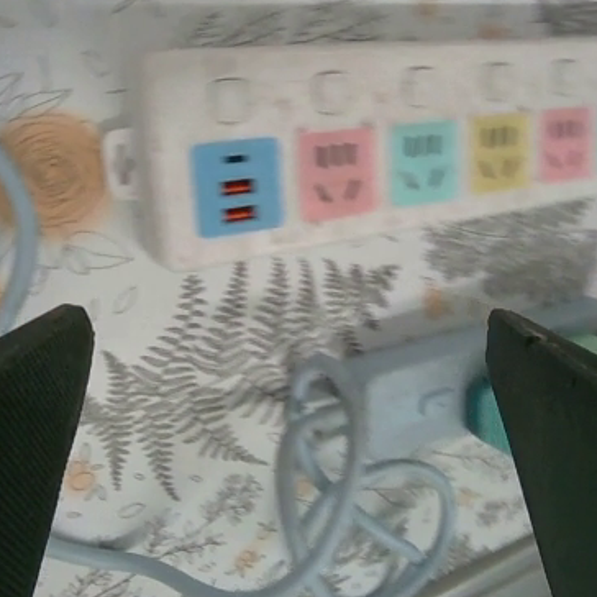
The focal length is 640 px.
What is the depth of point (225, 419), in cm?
28.5
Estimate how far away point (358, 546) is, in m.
0.33
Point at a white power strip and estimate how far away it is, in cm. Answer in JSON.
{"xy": [277, 148], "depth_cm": 24.0}
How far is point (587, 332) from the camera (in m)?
0.34
